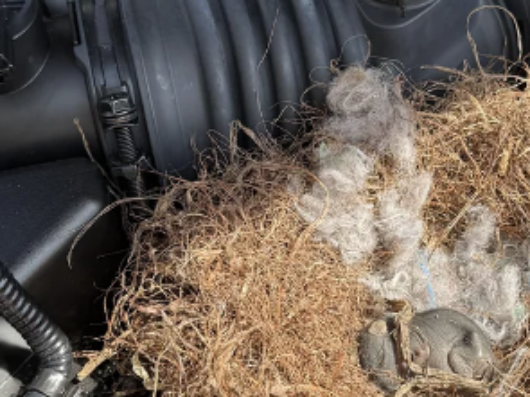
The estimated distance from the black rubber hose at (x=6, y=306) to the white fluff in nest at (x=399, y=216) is 144 millimetres.
